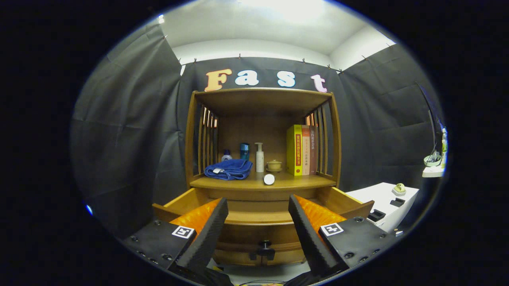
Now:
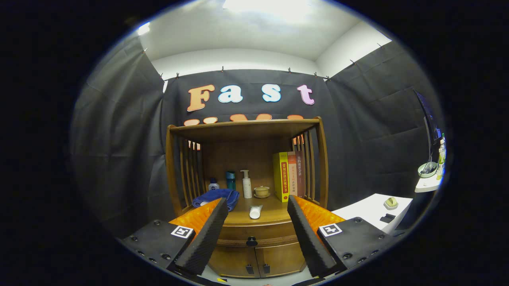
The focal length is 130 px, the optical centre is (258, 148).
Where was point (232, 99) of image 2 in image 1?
[248, 82]
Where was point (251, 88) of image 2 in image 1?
[267, 74]
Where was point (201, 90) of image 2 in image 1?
[218, 73]
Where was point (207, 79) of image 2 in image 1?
[225, 64]
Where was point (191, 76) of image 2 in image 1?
[209, 61]
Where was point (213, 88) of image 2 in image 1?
[230, 72]
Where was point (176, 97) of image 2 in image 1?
[194, 79]
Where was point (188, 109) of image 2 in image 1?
[207, 92]
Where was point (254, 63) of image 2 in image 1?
[272, 51]
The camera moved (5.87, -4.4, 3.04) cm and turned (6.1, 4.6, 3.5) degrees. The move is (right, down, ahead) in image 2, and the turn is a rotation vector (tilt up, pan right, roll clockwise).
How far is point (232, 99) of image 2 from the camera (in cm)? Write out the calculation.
Same point in image 1: (248, 82)
Lens distortion: too large to triangulate
Estimated depth ~ 126.3 cm
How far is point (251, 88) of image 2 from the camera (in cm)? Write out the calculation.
Same point in image 1: (267, 74)
Lens distortion: too large to triangulate
Estimated depth ~ 131.5 cm
